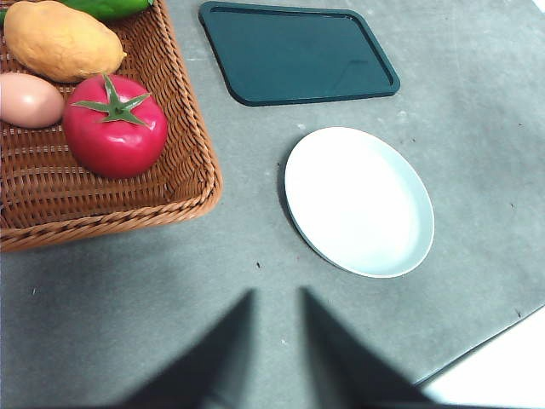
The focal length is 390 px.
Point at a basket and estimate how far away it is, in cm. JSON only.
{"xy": [192, 175], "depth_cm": 33.4}
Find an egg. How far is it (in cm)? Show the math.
Location: (30, 100)
Opposite edges: (32, 76), (32, 128)
Size in the image = 128 - 76 = 52 px
Actual size ≈ 4.2 cm
Distance from the camera = focal length · actual size / size in the image = 390 · 4.2 / 52 = 31.5 cm
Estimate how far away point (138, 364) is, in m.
0.296
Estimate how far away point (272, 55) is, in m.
0.504
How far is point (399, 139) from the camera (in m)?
0.526
